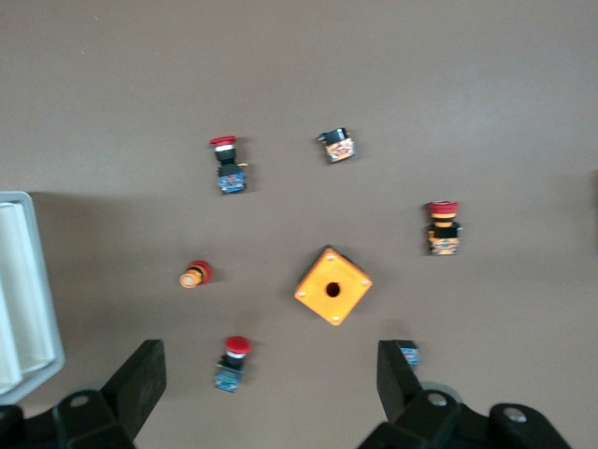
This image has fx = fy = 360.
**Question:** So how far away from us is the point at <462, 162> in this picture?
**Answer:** roughly 51.6 centimetres

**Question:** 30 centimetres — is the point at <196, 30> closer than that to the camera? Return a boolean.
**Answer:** false

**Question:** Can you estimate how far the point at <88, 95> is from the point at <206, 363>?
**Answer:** roughly 44.3 centimetres

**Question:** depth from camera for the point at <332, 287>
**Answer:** roughly 49.3 centimetres

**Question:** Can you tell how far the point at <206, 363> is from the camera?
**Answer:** roughly 57.9 centimetres

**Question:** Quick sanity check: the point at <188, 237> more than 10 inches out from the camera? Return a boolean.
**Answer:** true

